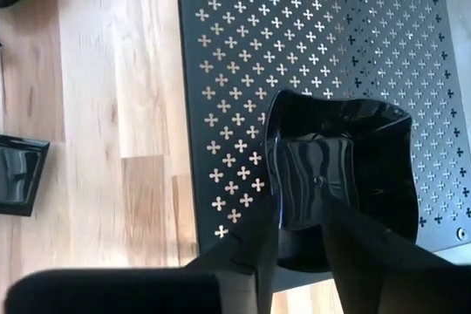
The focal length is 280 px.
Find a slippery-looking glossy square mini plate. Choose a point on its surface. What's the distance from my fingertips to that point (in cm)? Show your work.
Where the fingertips would meet: at (303, 206), depth ~ 10.9 cm
Slippery-looking glossy square mini plate: at (18, 153), depth ~ 22.9 cm
Forward = object depth - fingertip depth = 22.9 - 10.9 = 12.0 cm
Right of the fingertips ~ -22.2 cm
Down from the fingertips ~ -2.3 cm
Straight-line distance = sqrt(forward**2 + right**2 + down**2) = sqrt(12.0**2 + (-22.2)**2 + (-2.3)**2) = 25.3 cm
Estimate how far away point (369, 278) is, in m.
0.065
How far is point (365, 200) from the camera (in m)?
0.162
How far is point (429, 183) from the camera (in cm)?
20.6
